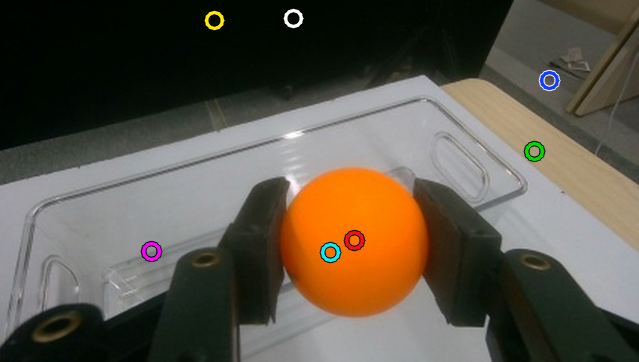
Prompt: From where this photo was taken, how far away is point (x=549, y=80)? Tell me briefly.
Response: Somewhere near 158.5 cm.

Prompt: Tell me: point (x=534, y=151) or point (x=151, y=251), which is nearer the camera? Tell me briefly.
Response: Point (x=151, y=251) is closer to the camera.

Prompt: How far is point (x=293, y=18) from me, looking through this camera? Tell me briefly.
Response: The depth is 114.1 cm.

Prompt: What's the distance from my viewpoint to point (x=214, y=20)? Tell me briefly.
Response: The camera is 106.1 cm from point (x=214, y=20).

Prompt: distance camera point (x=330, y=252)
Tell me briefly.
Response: About 7.4 cm.

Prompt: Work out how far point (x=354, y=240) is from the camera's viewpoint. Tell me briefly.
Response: About 7.4 cm.

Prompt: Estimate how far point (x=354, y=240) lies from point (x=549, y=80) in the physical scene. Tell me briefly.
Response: approx 194.5 cm

